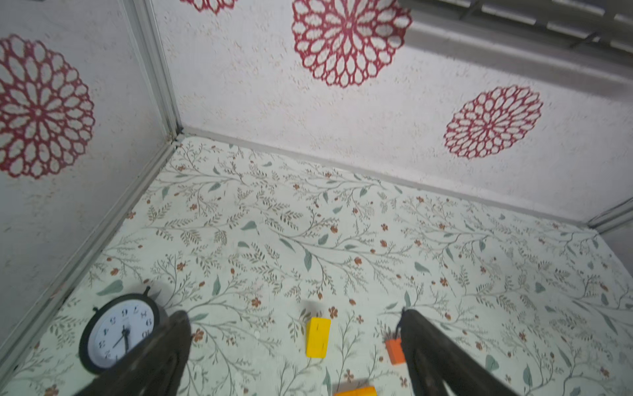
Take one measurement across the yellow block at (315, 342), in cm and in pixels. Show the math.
True span ≈ 5.7 cm
Opposite edges: (314, 357), (319, 318)
Span in pixels = √((319 - 314)² + (357 - 318)²) = 39 px
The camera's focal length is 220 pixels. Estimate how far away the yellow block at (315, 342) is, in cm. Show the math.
Distance = focal length × true span / span in pixels = 220 × 5.7 / 39 = 32.2 cm
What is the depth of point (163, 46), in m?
0.471
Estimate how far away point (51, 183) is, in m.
0.343
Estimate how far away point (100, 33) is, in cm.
37.2
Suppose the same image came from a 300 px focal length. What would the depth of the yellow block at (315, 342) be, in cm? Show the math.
Distance = focal length × true span / span in pixels = 300 × 5.7 / 39 = 43.8 cm
